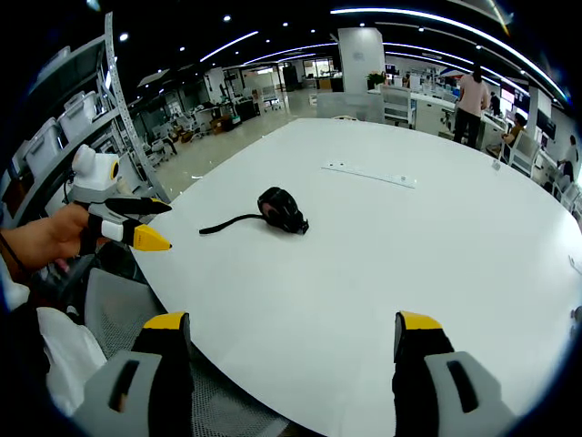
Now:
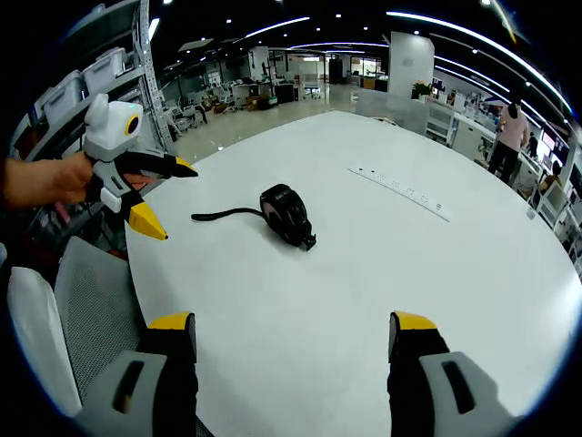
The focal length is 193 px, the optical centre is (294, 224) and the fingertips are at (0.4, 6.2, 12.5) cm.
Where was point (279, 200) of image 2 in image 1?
[274, 198]
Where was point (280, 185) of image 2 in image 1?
[272, 188]
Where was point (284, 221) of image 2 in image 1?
[281, 214]
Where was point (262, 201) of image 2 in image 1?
[260, 203]
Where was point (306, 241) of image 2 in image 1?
[301, 227]
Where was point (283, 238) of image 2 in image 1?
[283, 229]
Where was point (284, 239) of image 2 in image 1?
[284, 230]
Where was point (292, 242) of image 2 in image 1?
[291, 230]
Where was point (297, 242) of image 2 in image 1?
[295, 229]
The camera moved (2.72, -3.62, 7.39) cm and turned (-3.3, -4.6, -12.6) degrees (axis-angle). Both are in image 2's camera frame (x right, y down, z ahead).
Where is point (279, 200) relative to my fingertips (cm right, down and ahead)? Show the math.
Same point in image 1: (274, 198)
Lens distortion: small
Without the rotation = (274, 198) rotated by (3.3, 4.6, 12.6) degrees = (297, 185)
Disparity in x = 297 - 279 = 18 px
Pixels from centre = 297 - 294 = 3 px
Depth = (focal length · move right - pixels from centre · move ahead) / disparity = (193 · 2.72 - 3 · 7.39) / 18 = (524.96 - 22.17) / 18 = 502.79 / 18 = 27.9 cm
Right of the camera = (x - centre x) · depth / focal length = (279 - 294) · 27.9 / 193 = -2.2 cm
Down from the camera = (y - centre y) · depth / focal length = (200 - 224) · 27.9 / 193 = -3.5 cm
From the fingertips = (right, down, depth) - fingertips = (-2.2, -3.5, 27.9) - (0.4, 6.2, 12.5) = (-2.6, -9.7, 15.4) cm
Between the fingers? no
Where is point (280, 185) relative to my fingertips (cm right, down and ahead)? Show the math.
Same point in image 1: (272, 188)
Lens distortion: small
Without the rotation = (272, 188) rotated by (3.3, 4.6, 12.6) degrees = (297, 174)
Disparity in x = 297 - 280 = 17 px
Pixels from centre = 297 - 294 = 3 px
Depth = (focal length · move right - pixels from centre · move ahead) / disparity = (193 · 2.72 - 3 · 7.39) / 17 = (524.96 - 22.17) / 17 = 502.79 / 17 = 29.6 cm
Right of the camera ≈ -2.2 cm
Down from the camera ≈ -6.2 cm
From the fingertips = (right, down, depth) - fingertips = (-2.2, -6.2, 29.6) - (0.4, 6.2, 12.5) = (-2.6, -12.4, 17.1) cm
Between the fingers? no
